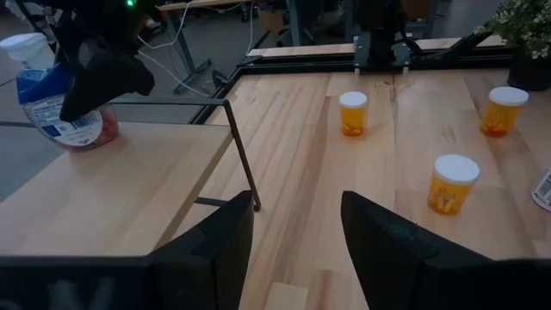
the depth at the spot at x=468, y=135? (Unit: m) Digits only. 0.451
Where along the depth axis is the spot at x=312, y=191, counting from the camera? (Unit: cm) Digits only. 41.5
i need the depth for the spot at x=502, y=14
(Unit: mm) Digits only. 458
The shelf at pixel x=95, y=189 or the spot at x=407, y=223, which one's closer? spot at x=407, y=223
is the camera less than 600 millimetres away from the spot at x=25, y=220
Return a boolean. True
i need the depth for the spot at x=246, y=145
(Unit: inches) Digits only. 20.8
